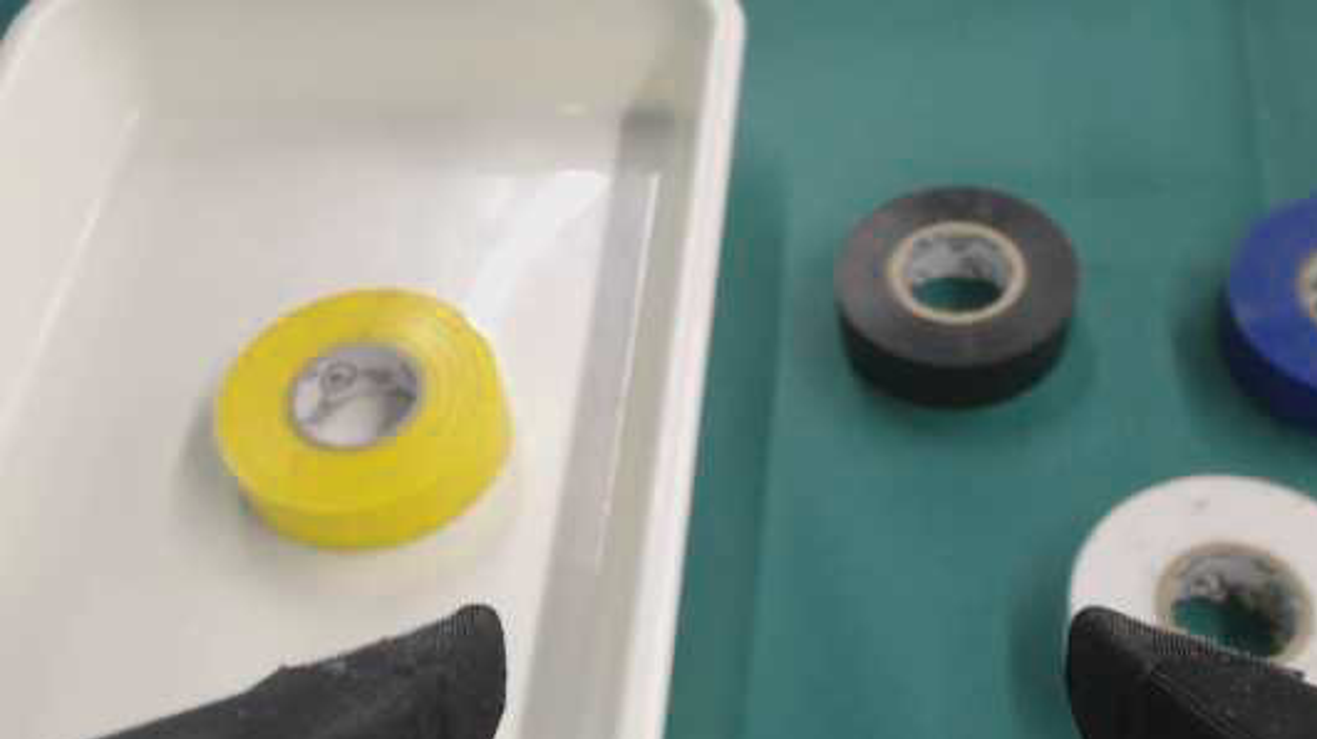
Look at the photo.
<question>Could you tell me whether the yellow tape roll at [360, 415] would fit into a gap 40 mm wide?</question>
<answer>nope</answer>
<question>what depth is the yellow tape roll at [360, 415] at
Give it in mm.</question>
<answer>433</answer>
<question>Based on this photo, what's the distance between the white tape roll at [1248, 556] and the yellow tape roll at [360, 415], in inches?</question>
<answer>9.3</answer>
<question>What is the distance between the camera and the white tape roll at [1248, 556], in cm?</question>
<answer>38.3</answer>
